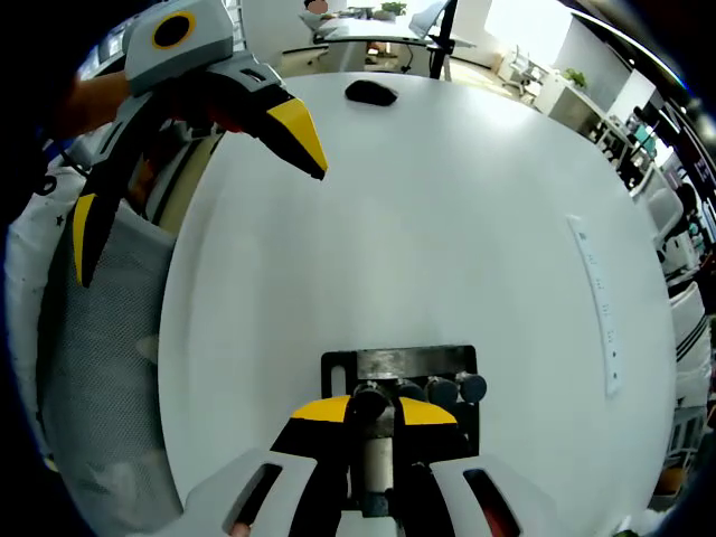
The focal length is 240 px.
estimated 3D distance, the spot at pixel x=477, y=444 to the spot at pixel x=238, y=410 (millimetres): 219
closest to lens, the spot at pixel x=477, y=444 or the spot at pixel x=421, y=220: spot at pixel x=477, y=444
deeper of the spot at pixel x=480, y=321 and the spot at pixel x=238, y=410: spot at pixel x=480, y=321
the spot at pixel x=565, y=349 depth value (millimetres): 206
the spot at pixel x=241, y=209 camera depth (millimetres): 240
